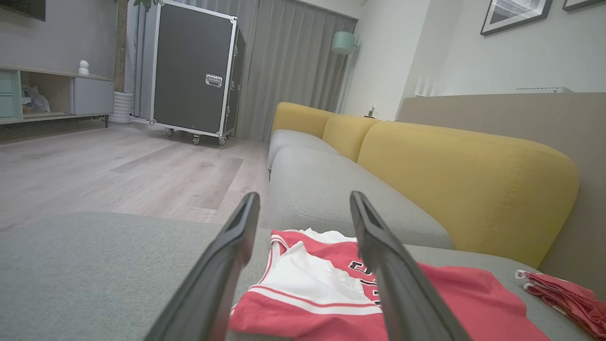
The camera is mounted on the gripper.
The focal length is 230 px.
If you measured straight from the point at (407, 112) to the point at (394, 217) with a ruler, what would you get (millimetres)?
1339 mm
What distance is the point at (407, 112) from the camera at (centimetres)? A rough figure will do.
Maybe 178 cm.
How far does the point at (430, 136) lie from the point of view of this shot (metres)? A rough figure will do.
1.04 m from the camera.
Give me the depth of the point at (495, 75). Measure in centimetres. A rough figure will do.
It's about 136 cm away.
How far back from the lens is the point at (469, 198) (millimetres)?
Maybe 762 mm.
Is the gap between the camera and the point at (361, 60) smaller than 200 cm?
no
